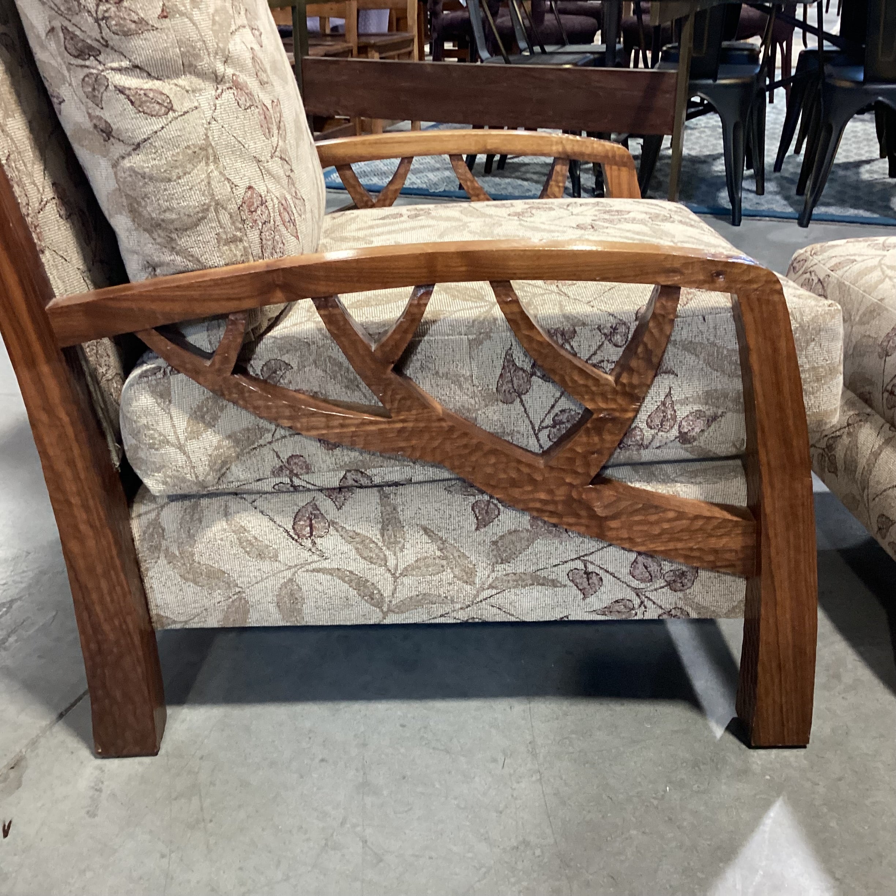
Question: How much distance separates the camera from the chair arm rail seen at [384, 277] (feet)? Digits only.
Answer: 3.8

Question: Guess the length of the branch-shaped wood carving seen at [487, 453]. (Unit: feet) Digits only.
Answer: 2.0

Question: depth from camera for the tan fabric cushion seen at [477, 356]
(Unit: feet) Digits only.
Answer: 4.0

